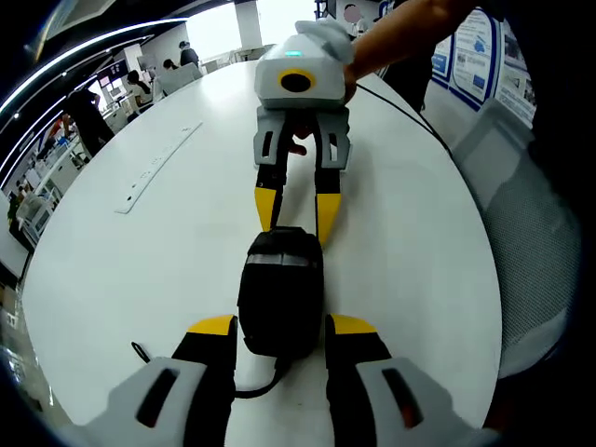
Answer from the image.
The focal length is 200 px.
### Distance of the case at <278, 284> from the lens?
Around 89 millimeters.

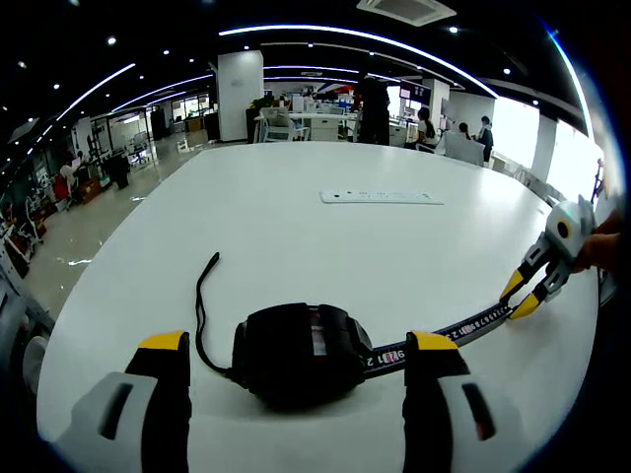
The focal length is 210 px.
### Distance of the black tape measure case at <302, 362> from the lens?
Around 87 millimeters.

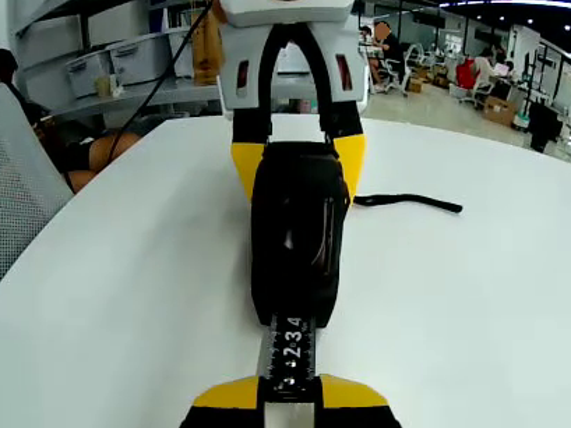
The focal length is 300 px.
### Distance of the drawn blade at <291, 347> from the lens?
Around 126 millimeters.

